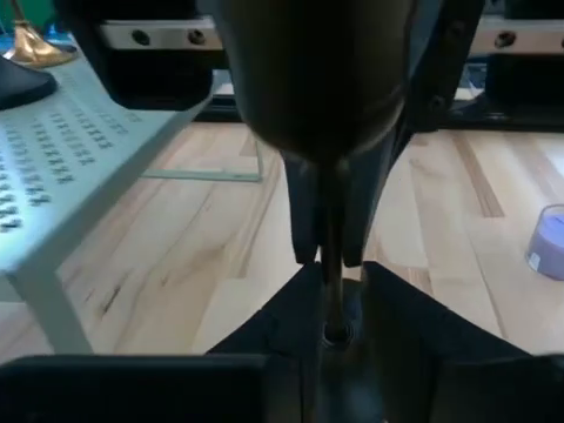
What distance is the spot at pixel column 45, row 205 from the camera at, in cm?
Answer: 15.1 centimetres
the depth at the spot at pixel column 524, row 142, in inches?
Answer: 19.6 inches
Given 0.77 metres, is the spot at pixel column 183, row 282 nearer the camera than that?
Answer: yes
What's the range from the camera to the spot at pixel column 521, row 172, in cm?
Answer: 43.8 centimetres
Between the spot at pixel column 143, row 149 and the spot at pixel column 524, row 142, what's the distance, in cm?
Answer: 50.9 centimetres
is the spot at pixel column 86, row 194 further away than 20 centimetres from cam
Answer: no
